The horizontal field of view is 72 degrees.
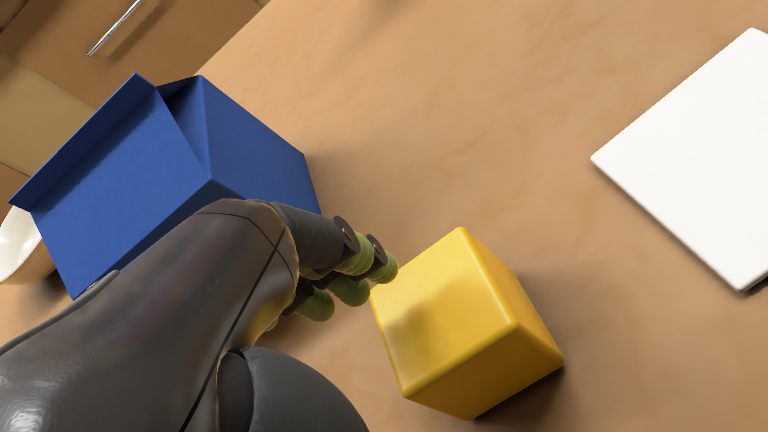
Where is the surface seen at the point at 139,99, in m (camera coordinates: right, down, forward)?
(-0.147, -0.070, 0.317)

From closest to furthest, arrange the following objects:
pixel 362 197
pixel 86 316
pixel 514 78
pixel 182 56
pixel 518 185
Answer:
pixel 86 316, pixel 518 185, pixel 514 78, pixel 362 197, pixel 182 56

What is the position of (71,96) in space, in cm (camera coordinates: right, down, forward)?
(-135.3, -51.7, 228.6)

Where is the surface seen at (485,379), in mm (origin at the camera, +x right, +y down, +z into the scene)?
(45, 72, 232)

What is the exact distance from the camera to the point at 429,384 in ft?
0.722

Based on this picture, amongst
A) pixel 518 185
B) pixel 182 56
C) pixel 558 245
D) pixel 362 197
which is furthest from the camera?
pixel 182 56

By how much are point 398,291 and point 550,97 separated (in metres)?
0.165

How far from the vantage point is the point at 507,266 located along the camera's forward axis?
29.1cm

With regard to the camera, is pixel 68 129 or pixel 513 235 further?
pixel 68 129

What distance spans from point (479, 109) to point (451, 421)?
0.656 feet

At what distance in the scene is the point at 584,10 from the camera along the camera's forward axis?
0.343 meters

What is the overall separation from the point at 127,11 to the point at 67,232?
2073 millimetres

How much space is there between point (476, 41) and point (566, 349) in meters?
0.239

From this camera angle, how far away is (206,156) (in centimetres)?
31.4

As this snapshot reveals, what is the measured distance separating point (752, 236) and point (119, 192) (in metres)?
0.333

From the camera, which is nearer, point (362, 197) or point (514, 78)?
point (514, 78)

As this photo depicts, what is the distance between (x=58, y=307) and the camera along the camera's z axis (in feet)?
1.998

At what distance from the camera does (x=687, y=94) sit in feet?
0.879

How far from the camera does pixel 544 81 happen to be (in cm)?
33.5

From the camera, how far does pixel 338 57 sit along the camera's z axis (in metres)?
0.496

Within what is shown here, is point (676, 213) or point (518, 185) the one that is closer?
point (676, 213)

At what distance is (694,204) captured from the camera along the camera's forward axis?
0.792ft
